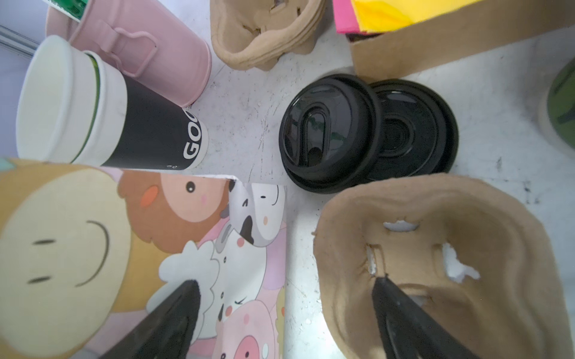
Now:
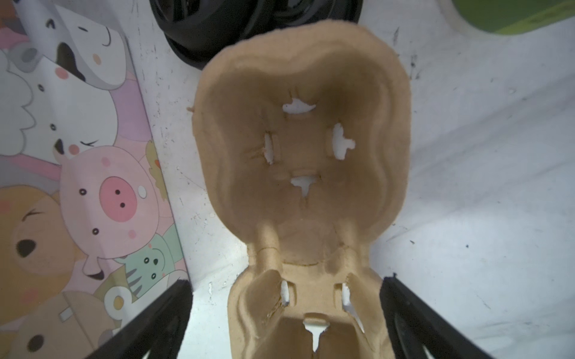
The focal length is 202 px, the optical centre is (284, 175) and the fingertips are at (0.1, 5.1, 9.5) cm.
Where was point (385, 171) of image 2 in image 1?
[535, 320]
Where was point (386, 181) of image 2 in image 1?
[539, 332]
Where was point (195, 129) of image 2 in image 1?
[315, 250]
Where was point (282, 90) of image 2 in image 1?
[391, 217]
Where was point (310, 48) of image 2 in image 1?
[426, 193]
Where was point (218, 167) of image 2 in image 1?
[335, 286]
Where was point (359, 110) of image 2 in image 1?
[478, 241]
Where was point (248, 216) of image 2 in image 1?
[360, 338]
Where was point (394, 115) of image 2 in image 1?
[533, 260]
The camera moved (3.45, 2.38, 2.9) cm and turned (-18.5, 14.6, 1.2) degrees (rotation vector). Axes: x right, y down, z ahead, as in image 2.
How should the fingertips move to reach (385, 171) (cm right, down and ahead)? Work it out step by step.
Same point in image 1: (535, 320)
Lens distortion: small, but non-square pixels can throw off triangulation
Depth by eye ~ 9.5 cm
Right of the camera = (x - centre x) * depth / focal length = (385 - 284) * 9.5 / 202 = 4.8 cm
Down from the camera = (y - centre y) * depth / focal length = (171 - 175) * 9.5 / 202 = -0.2 cm
From the fingertips = (right, down, depth) - fingertips = (4.8, -0.2, 9.5) - (0.1, 5.1, 9.5) = (4.7, -5.3, 0.0) cm
Would closing now pinch that exact spot? no
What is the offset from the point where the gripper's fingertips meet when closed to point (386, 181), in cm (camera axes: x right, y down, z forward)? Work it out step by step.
Same point in image 1: (539, 332)
Lens distortion: small, but non-square pixels can throw off triangulation
Depth by eye ~ 9.6 cm
Right of the camera = (x - centre x) * depth / focal length = (386 - 284) * 9.6 / 202 = 4.8 cm
Down from the camera = (y - centre y) * depth / focal length = (181 - 175) * 9.6 / 202 = 0.3 cm
From the fingertips = (right, down, depth) - fingertips = (4.8, 0.3, 9.6) - (0.1, 5.1, 9.5) = (4.7, -4.8, 0.1) cm
Would closing now pinch that exact spot? no
